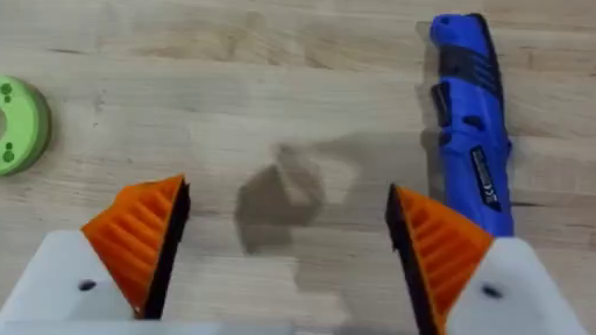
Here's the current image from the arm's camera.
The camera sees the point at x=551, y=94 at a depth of 36.7 cm.
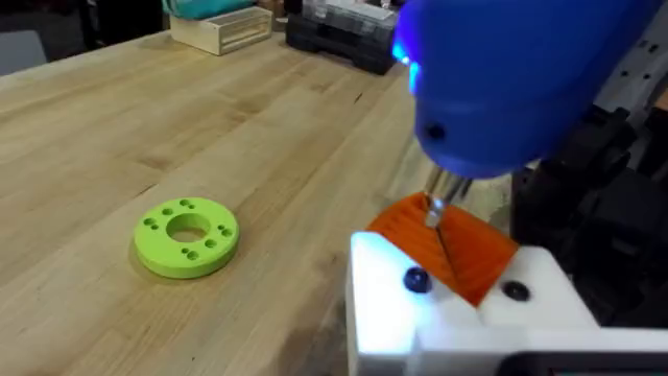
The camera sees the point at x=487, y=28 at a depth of 7.7 cm.
